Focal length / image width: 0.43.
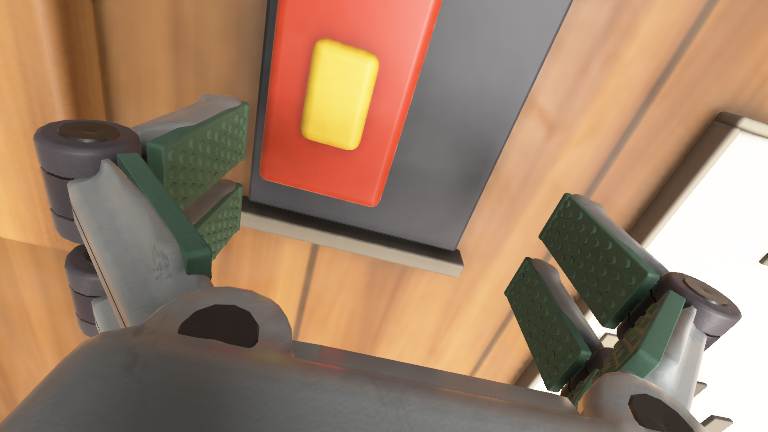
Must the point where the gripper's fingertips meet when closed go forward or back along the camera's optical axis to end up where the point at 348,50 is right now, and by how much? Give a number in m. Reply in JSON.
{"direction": "back", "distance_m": 0.021}

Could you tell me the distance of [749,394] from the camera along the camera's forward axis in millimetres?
257

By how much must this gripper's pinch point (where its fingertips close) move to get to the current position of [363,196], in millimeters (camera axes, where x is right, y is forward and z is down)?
(-12, 8, -6)

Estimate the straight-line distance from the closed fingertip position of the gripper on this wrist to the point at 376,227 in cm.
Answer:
6.3

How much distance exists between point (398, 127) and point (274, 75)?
0.05m

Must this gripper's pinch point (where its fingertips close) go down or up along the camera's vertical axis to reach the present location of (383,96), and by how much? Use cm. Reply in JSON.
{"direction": "up", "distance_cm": 3.9}

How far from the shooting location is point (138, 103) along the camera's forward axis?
17.0 cm

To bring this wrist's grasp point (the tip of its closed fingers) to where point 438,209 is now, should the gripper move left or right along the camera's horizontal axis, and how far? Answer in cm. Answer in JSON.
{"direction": "right", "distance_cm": 2.5}

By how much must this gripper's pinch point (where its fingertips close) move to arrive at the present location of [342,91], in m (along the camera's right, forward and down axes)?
(-0.018, -0.016, -0.039)

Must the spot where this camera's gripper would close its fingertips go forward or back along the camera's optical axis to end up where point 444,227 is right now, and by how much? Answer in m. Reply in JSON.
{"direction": "forward", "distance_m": 0.061}

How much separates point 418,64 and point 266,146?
6.2cm

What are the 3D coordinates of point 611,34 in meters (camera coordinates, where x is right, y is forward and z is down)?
(0.101, 0.151, -0.080)

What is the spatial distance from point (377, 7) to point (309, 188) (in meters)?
0.07

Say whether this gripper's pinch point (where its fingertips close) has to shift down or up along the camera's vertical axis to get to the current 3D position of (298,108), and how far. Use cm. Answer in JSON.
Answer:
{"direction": "up", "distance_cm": 3.6}

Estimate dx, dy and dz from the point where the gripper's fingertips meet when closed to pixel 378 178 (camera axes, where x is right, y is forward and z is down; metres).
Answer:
(-0.006, 0.004, -0.013)

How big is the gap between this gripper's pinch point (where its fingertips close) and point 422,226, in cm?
6.4

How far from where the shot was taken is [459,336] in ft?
0.81

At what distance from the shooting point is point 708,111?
16.7 centimetres

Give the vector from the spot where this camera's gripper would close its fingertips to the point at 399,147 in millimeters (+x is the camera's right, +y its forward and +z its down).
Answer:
(3, 39, -32)

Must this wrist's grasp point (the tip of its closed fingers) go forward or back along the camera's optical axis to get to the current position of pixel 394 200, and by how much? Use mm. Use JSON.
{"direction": "forward", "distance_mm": 53}
